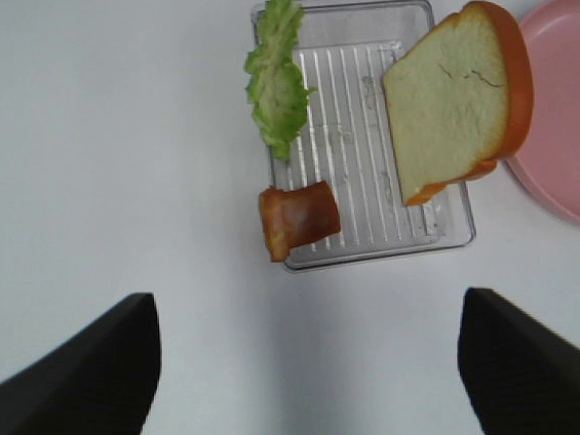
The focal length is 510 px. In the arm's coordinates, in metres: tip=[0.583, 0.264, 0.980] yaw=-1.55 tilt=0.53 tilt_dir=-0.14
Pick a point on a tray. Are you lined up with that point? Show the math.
Tray: pixel (354, 35)
Going straight down, the gripper lands at: (267, 292)
Offset right in the image ≈ 0.066 m
Offset up in the image ≈ 0.208 m
Image right, in the arm's axes = (cos(yaw), sin(yaw)) = (cos(-1.55), sin(-1.55)) = (0.021, -1.000)
Image up, in the arm's axes = (-sin(yaw), cos(yaw)) = (1.000, 0.021)
Move = offset right × image right + offset up × image up = 0.066 × (0.021, -1.000) + 0.208 × (1.000, 0.021) = (0.209, -0.062) m
Goal = tip + move = (0.583, 0.264) + (0.209, -0.062) = (0.792, 0.202) m
Length of the move = √(0.209² + (-0.062)²) = 0.218 m
Lined up (within 0.02 m)? 0.218 ≥ 0.02, so no
